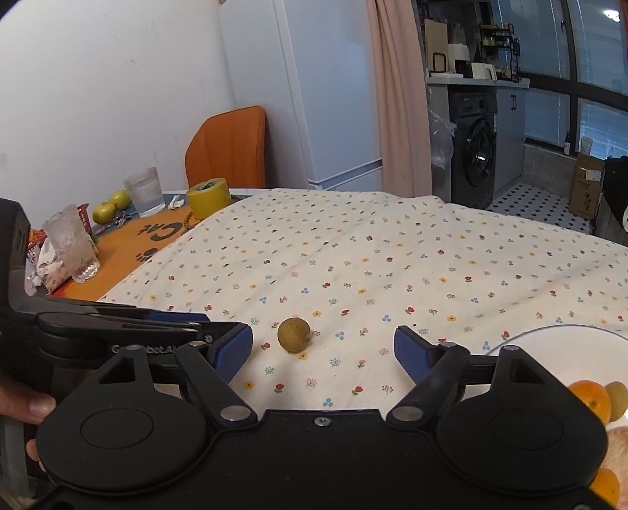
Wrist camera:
1. If a grasp were aimed at the exact centre of this view, on which side of the gripper would the yellow tape roll be, left or right?
left
2. With fake shallow focus locked on the nearest part of the scene, which of the brownish-green round fruit located at (293, 334) or the yellow tape roll would look crisper?
the brownish-green round fruit
